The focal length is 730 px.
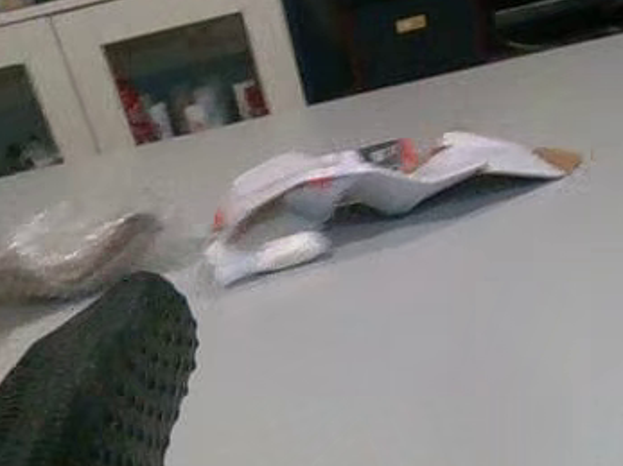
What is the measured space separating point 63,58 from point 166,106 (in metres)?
0.187

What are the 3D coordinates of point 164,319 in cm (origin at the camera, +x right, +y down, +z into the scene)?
(-1.9, 1.1, 9.3)

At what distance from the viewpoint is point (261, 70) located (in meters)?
1.214

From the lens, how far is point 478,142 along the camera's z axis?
0.477 m

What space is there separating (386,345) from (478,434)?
2.99 inches

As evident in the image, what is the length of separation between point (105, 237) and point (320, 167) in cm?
13.5

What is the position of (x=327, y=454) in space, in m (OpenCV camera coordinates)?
(0.006, 0.079, 0.259)

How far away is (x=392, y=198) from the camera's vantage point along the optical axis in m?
0.431

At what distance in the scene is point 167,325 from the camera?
0.308ft

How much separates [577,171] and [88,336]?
0.422 m

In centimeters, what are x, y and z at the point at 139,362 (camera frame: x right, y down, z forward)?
(-1.9, 1.5, 8.3)

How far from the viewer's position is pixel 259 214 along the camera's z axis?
1.351 ft

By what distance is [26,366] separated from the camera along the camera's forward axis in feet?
0.253

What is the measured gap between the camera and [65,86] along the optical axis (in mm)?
1212

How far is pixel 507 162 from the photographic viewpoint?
449mm

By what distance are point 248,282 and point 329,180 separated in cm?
7.4

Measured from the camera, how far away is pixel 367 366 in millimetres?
305
